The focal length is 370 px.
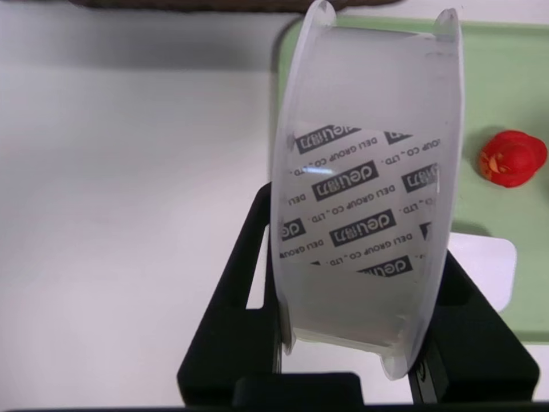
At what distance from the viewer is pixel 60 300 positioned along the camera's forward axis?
0.327m

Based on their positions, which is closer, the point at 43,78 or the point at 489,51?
the point at 489,51

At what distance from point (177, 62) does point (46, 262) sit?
0.204 m

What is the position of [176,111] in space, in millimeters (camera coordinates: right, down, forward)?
(-83, -80, 320)

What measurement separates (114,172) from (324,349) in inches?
9.30

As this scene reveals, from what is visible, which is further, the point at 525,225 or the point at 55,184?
the point at 55,184

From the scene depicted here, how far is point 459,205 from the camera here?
0.307 meters

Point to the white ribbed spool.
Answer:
(365, 201)

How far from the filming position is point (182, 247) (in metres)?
0.322

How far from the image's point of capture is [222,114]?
31.9 cm

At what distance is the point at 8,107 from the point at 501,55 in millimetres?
423

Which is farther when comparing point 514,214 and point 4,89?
point 4,89

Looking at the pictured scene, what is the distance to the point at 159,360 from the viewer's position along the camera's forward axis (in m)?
0.324

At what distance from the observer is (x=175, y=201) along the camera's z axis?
322 millimetres

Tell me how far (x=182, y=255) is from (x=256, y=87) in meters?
0.157

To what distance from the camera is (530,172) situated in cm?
27.7

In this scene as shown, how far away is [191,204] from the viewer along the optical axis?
0.321 meters

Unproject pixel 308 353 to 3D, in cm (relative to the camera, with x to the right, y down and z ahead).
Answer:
(3.0, 12.8, 31.8)
